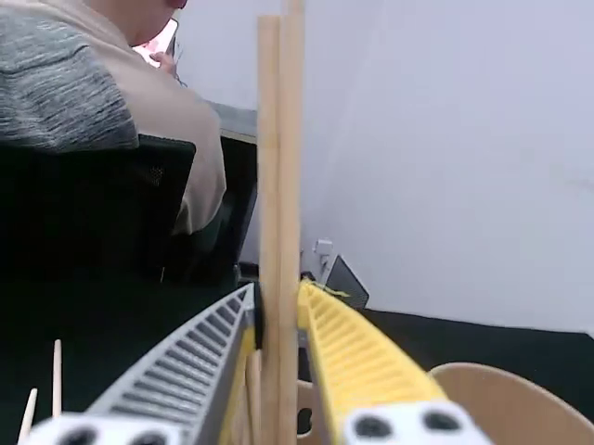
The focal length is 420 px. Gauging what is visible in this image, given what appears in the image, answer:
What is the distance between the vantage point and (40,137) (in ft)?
1.120

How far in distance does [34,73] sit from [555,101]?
0.861 m

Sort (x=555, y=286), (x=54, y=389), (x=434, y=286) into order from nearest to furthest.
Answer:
1. (x=54, y=389)
2. (x=555, y=286)
3. (x=434, y=286)

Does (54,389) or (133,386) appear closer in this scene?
(133,386)

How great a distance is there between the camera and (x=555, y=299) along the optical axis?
75.9 cm

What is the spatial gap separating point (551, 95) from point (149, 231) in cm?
78.2

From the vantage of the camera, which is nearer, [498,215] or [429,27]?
[498,215]

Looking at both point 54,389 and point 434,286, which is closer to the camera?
point 54,389

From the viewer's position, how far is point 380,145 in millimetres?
1282

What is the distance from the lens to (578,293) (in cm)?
72.6

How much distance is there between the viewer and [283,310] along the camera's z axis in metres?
0.130

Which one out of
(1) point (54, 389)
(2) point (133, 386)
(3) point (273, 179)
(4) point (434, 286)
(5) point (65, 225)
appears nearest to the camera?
(2) point (133, 386)

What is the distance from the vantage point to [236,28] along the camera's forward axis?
1.557 metres

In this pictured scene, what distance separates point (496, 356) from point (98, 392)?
0.481 metres

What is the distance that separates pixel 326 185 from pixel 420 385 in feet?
4.869

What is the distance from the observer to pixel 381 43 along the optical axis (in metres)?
1.333

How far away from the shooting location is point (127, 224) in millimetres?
491

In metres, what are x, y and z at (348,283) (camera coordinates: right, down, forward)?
(0.195, 0.209, 1.335)

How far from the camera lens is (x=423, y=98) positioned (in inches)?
44.60

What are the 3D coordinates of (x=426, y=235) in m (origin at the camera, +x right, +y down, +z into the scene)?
(0.351, 0.045, 1.063)

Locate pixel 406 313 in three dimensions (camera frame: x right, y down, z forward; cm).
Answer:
(16.6, 13.5, 59.0)

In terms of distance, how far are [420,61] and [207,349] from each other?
4.005ft

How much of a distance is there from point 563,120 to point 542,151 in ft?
0.216
